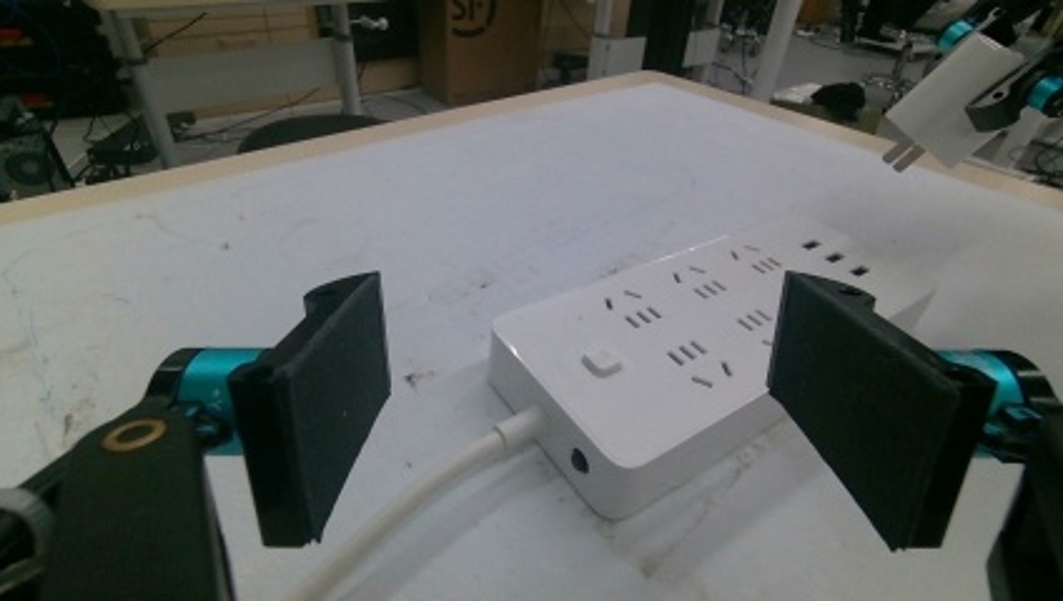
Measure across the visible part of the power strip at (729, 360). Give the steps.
Real size ≈ 8.9 cm
Edge pixels: (663, 260), (771, 422)
Size in pixels = √((771 − 663)² + (422 − 260)²) = 195 px
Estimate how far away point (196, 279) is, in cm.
28.1
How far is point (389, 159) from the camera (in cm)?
41.9
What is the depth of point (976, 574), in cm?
18.1
